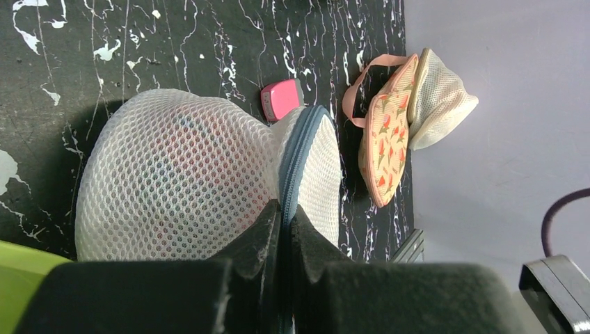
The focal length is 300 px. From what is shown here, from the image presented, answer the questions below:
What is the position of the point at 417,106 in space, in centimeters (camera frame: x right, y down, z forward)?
(25.3, -12.5, 59.2)

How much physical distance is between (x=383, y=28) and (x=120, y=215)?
578 millimetres

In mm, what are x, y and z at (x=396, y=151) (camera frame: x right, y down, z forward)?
(195, -34, 549)

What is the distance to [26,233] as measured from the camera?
18.3cm

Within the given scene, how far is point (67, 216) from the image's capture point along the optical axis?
19.9 cm

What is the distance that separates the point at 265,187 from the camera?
156mm

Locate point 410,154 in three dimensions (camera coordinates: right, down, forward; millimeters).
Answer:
(291, -36, 725)

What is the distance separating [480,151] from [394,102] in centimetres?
31.8

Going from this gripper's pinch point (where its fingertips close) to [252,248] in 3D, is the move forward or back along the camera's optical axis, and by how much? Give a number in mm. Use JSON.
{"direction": "back", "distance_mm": 64}

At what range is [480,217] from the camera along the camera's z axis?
71.7 cm

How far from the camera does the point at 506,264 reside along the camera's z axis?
708 mm

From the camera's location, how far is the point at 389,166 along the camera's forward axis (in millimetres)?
515

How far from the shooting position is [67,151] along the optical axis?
0.197 meters

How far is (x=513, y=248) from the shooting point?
0.691 m

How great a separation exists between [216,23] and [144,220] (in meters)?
0.206

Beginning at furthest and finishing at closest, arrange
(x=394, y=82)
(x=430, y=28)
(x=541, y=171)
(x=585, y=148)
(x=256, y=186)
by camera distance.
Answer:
(x=430, y=28)
(x=541, y=171)
(x=585, y=148)
(x=394, y=82)
(x=256, y=186)

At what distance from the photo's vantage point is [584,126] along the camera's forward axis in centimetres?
57.1

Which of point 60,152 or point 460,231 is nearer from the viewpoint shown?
point 60,152

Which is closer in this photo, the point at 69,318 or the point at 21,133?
the point at 69,318

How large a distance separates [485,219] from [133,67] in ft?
2.582

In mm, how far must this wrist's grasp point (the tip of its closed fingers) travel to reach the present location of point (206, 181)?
47

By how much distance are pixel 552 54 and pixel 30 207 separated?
81.1 cm

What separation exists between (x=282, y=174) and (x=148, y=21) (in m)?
0.193

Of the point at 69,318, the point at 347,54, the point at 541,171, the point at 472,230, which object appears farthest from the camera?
the point at 472,230

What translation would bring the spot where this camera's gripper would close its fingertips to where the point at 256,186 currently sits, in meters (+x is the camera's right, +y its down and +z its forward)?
(-0.015, -0.010, 0.008)

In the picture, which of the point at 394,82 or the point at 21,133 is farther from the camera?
the point at 394,82

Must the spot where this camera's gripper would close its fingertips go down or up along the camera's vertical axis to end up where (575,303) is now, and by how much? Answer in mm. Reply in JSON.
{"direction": "down", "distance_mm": 53}
